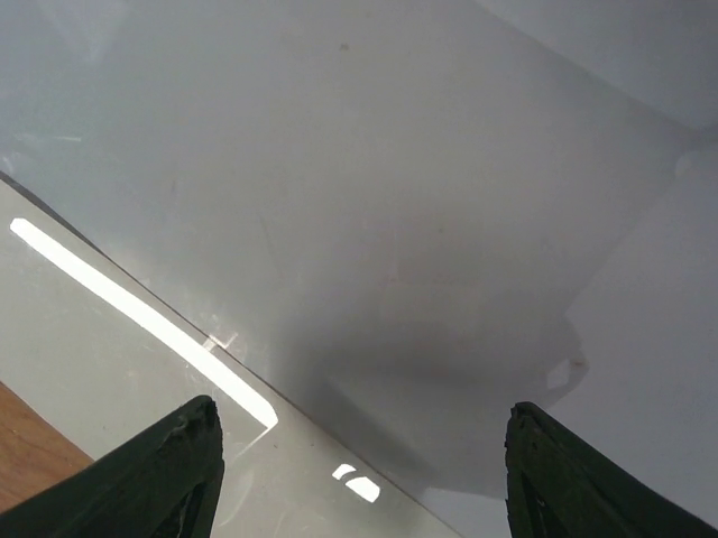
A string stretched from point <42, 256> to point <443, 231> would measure 5 inches.
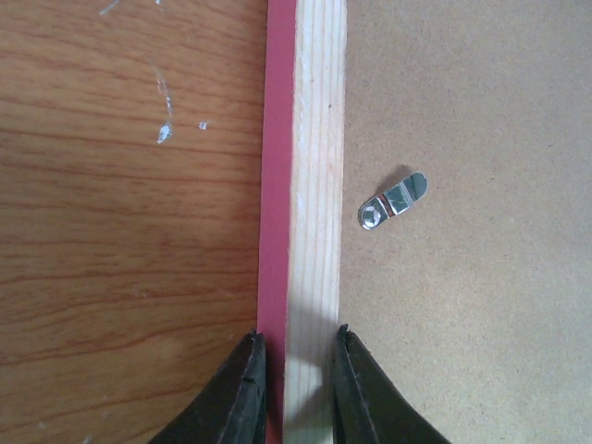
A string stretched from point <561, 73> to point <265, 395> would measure 7 inches.
